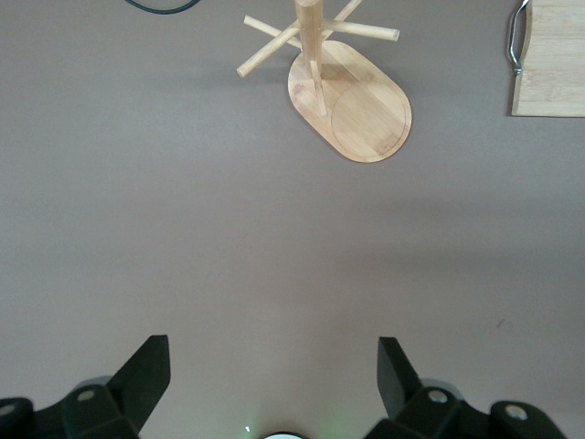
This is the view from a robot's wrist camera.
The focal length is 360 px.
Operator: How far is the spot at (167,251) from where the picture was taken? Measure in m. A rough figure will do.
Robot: 0.64
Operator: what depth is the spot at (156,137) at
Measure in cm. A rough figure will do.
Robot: 61
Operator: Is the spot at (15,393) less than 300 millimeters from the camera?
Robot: No
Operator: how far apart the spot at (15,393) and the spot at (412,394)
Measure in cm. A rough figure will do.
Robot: 90
